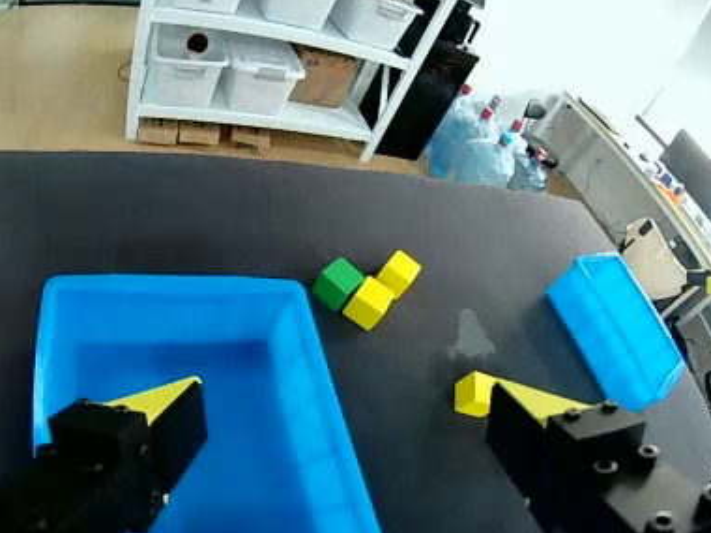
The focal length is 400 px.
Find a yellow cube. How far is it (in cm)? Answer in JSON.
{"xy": [371, 300], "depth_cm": 33.5}
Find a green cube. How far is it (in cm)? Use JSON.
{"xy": [337, 281], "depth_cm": 33.6}
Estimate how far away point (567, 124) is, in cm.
297.5
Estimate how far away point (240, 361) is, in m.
0.276
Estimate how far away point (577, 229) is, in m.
0.719
